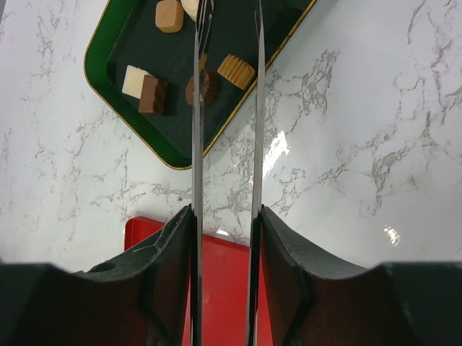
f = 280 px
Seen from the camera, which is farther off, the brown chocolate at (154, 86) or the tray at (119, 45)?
The tray.
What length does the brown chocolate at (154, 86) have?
About 1.3 inches.
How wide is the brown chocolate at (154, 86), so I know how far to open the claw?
About 0.8 inches.
